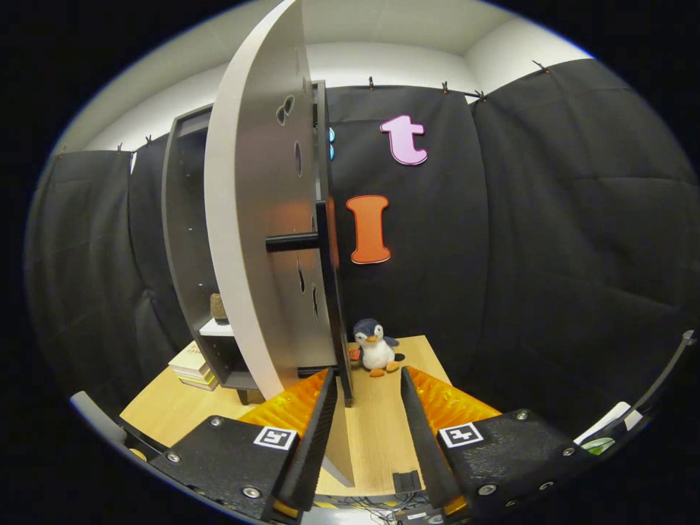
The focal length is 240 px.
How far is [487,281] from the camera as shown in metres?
0.90

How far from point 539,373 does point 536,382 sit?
0.05 metres

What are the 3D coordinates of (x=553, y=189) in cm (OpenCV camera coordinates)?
(63.9, -27.9, 51.7)

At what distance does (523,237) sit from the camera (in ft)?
2.27

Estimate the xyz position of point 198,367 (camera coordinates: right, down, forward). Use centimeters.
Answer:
(-49.1, 37.1, 57.8)

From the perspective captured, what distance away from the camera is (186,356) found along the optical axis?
0.63 meters

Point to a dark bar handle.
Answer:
(292, 241)

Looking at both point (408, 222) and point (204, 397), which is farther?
point (408, 222)

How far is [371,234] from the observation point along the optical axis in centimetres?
89.2

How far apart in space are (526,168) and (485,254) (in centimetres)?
43.7

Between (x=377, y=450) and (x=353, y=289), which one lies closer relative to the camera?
(x=377, y=450)

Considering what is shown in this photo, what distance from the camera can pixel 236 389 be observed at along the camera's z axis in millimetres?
499

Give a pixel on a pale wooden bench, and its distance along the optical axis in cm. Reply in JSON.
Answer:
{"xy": [395, 430], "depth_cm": 42.4}

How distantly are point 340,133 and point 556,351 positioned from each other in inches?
47.99

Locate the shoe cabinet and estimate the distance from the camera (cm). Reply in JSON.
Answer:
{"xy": [187, 240], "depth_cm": 48.3}

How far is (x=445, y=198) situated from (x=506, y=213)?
250 mm

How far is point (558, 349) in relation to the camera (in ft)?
1.75

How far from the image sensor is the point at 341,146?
2.640 ft

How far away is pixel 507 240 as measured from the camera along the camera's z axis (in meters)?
0.77
